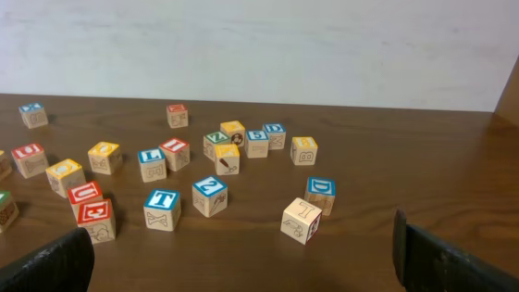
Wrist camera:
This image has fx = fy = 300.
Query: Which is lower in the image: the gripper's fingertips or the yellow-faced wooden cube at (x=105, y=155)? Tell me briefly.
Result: The gripper's fingertips are lower in the image.
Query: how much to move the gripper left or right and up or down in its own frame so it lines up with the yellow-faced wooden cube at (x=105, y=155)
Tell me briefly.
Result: It's 0.174 m to the left and 0.097 m down.
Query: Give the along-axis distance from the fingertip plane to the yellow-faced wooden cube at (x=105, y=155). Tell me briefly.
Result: The yellow-faced wooden cube at (x=105, y=155): 0.268 m.
